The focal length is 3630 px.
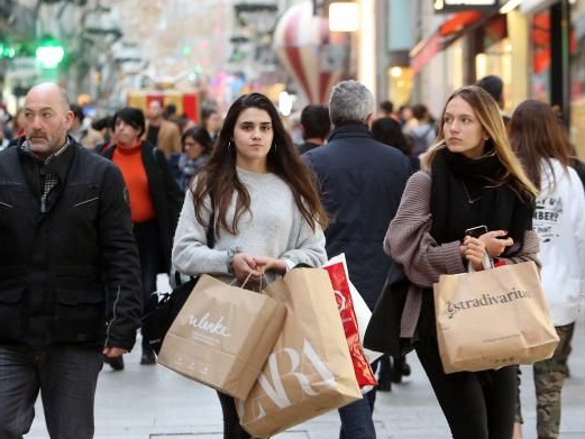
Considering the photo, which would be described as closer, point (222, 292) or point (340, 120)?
point (222, 292)

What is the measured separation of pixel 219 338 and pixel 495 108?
128 centimetres

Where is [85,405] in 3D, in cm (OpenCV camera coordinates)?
(-74, 67, 1298)

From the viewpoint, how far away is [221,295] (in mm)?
12841

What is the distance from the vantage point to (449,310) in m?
12.5

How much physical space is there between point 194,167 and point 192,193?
64.1 feet

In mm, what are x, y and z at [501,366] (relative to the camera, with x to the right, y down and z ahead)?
(732, 515, 12724)

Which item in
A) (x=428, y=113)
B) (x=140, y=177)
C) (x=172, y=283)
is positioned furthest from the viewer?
(x=428, y=113)

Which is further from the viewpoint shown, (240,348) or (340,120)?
(340,120)

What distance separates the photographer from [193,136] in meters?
32.9

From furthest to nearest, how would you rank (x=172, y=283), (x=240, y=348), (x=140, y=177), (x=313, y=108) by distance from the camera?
(x=140, y=177), (x=313, y=108), (x=172, y=283), (x=240, y=348)

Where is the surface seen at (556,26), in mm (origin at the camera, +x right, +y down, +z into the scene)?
(3550, -2599, 48884)

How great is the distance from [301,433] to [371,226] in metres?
3.38

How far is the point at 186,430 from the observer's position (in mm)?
20149

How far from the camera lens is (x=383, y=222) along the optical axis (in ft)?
54.8

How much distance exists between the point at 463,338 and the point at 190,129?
20911 millimetres

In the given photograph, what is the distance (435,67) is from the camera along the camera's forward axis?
79665mm

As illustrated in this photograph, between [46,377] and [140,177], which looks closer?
[46,377]

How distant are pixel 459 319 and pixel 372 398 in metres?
4.50

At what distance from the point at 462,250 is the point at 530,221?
545mm

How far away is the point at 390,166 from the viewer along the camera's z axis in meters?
16.9

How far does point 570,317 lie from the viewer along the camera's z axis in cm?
1654

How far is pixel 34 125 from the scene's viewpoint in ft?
42.0
